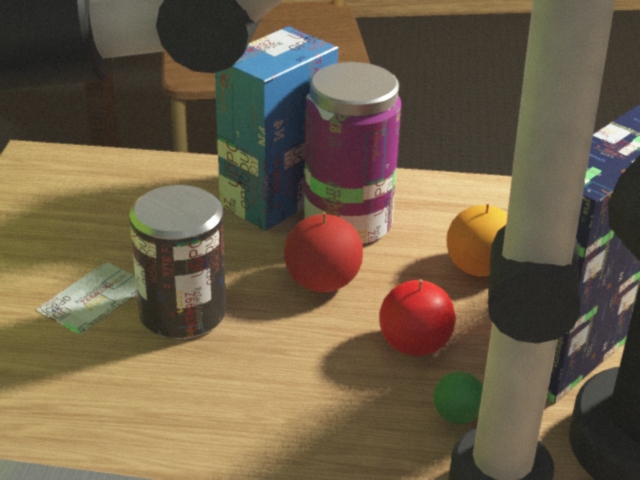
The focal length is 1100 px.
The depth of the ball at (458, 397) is 820 millimeters.
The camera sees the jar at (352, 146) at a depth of 961 millimeters.
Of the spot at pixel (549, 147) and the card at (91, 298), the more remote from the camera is the card at (91, 298).
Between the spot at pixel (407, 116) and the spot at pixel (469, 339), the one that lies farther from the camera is the spot at pixel (407, 116).
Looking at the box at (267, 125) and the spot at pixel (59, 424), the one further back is the box at (267, 125).
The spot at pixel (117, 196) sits 1089 millimeters from the camera.
